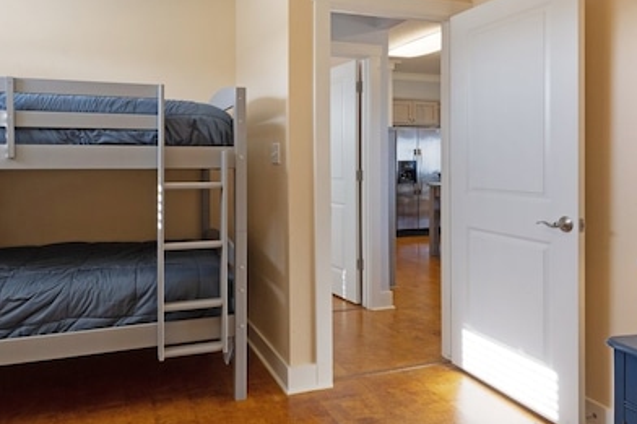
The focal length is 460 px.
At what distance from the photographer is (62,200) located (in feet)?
9.59

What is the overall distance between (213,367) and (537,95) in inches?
88.3

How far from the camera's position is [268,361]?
9.16ft

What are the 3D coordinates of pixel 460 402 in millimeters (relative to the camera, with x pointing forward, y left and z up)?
(2550, -684, -928)

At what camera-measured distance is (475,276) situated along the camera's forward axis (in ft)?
8.91

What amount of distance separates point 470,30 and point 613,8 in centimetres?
66

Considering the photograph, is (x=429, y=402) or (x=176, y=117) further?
(x=429, y=402)

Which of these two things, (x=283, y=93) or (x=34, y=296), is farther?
(x=283, y=93)

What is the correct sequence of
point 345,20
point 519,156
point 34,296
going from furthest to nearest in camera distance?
point 345,20 → point 519,156 → point 34,296

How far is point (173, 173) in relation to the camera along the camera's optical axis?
3.22 m

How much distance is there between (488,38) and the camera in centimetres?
248

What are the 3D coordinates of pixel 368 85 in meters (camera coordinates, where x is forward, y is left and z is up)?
(3.82, -0.39, 1.05)

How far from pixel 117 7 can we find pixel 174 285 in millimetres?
2068

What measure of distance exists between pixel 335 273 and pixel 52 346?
2.66 metres

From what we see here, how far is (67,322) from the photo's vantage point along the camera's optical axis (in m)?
2.02

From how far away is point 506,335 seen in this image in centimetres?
256

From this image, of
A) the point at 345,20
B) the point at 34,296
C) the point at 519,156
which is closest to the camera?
the point at 34,296

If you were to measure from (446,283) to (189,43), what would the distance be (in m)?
2.38

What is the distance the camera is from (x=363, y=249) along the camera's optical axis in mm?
3952

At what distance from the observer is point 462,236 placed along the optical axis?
109 inches

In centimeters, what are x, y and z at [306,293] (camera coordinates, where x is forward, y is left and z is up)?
(252, 8, -42)

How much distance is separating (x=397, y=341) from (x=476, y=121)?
1565 millimetres

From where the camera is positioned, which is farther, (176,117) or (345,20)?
(345,20)
